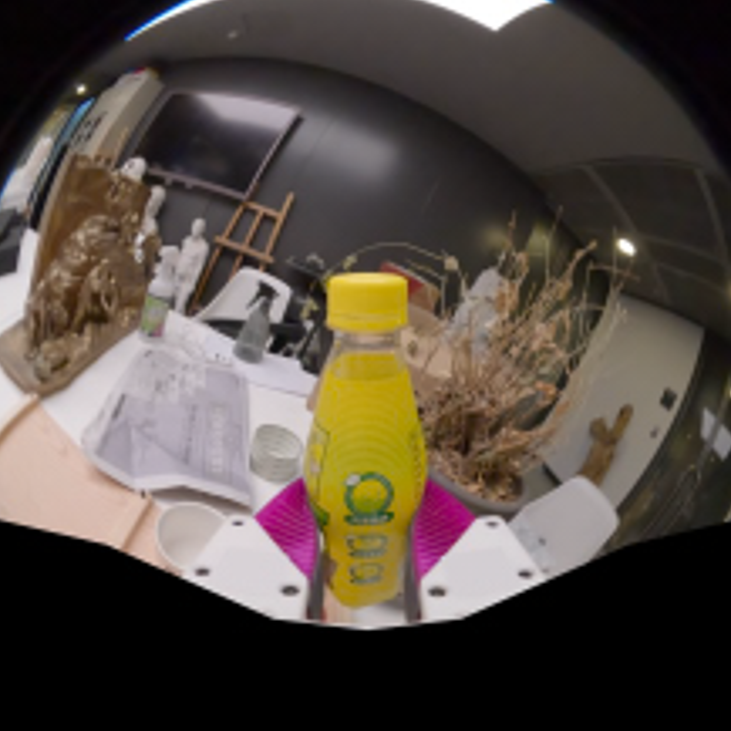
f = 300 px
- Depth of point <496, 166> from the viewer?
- 2.03 m
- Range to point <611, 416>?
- 2.50 m
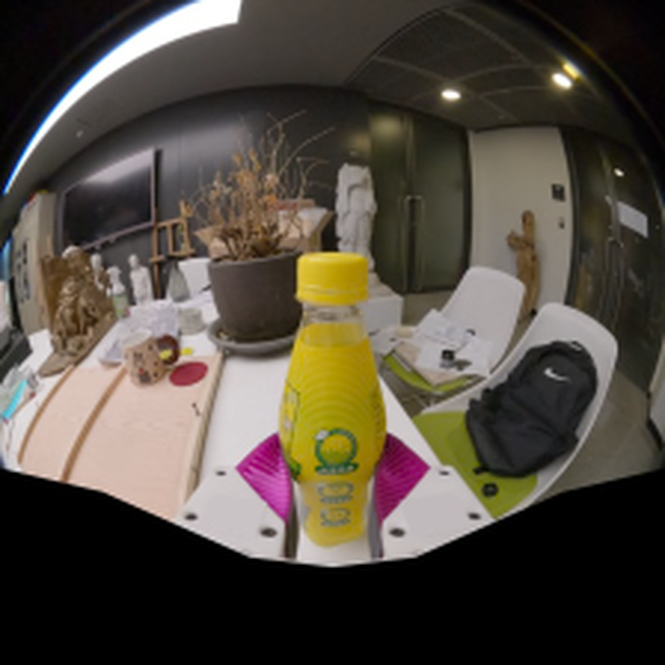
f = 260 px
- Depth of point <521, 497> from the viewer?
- 0.41 m
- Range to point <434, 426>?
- 0.72 m
